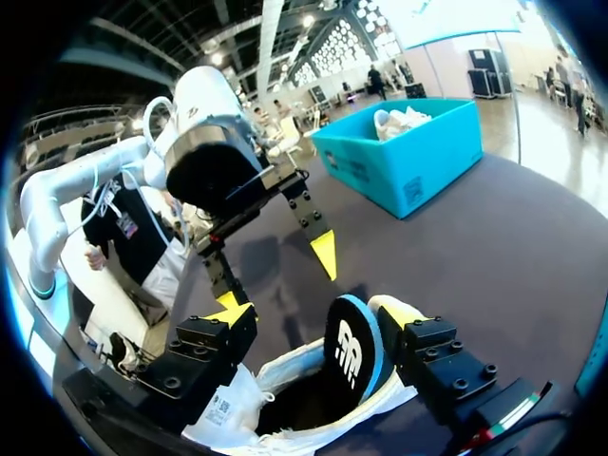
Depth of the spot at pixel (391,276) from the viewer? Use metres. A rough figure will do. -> 0.26 m
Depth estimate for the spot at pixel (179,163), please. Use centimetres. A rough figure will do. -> 11 cm
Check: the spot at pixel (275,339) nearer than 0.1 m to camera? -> no
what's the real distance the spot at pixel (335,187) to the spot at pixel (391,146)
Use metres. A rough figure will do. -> 0.28 m
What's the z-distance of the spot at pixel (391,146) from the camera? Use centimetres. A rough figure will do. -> 25 cm
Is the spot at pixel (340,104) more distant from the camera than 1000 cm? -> no
